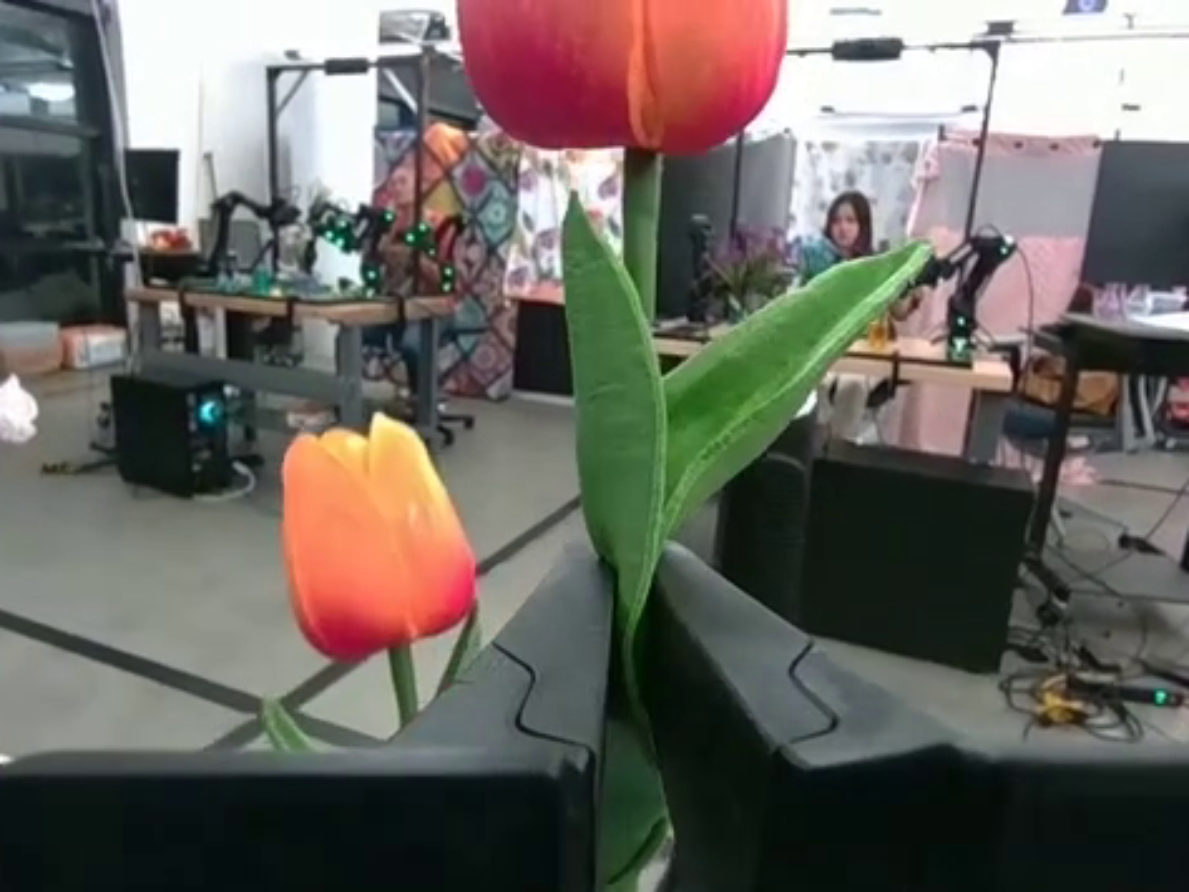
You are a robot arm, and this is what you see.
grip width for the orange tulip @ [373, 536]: 3.2 cm
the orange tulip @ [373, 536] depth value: 14.8 cm
